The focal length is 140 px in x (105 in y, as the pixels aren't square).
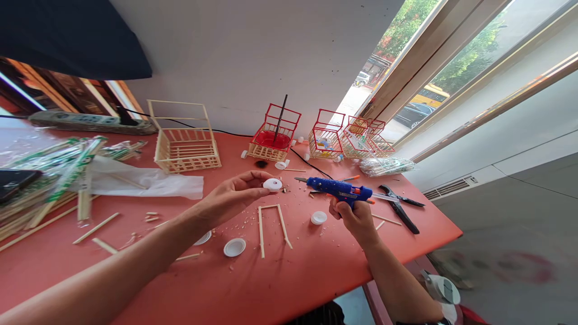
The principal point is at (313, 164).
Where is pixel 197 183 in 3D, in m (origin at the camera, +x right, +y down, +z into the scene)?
(-0.246, 0.054, 0.305)

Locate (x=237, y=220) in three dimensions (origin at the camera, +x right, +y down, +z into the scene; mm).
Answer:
(-152, 148, 285)

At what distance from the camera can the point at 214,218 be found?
8.41 inches

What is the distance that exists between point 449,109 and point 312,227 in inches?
46.07

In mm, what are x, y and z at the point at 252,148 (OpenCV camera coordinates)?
(-168, -58, 391)

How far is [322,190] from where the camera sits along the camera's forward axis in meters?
0.228

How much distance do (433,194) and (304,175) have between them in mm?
554

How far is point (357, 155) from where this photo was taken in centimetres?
55.2

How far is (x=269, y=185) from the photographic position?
246 mm

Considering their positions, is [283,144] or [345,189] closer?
[345,189]

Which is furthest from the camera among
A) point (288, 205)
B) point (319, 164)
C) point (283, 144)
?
point (319, 164)

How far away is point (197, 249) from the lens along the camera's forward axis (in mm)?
235

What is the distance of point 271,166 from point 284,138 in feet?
0.411

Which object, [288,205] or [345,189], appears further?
[288,205]

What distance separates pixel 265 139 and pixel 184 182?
240 millimetres

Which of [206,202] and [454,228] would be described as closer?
[206,202]

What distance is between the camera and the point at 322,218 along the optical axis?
32.7cm

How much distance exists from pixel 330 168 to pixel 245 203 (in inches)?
12.23

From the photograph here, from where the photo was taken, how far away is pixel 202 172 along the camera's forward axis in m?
0.349

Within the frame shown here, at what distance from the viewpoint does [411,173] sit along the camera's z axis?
652 millimetres

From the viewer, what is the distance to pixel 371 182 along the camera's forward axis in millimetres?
509

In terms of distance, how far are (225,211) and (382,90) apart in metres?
0.644

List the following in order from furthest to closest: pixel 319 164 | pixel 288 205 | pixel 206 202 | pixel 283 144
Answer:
pixel 319 164 → pixel 283 144 → pixel 288 205 → pixel 206 202
